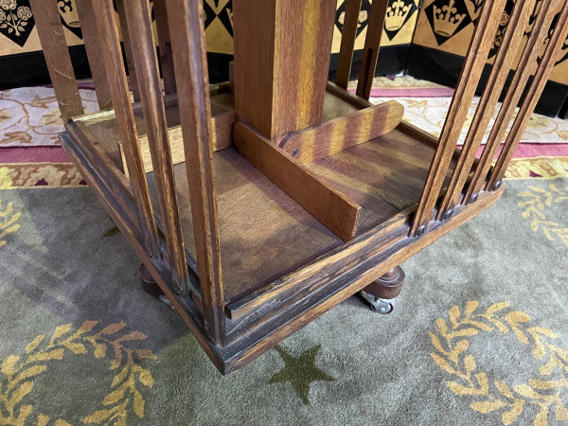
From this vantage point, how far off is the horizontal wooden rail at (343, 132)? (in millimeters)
992
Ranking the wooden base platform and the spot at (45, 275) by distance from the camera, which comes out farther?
spot at (45, 275)
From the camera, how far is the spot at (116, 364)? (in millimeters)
937
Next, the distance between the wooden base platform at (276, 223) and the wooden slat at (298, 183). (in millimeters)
70
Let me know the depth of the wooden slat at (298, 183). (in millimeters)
867
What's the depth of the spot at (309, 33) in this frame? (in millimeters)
881
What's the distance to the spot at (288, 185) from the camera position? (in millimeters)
888
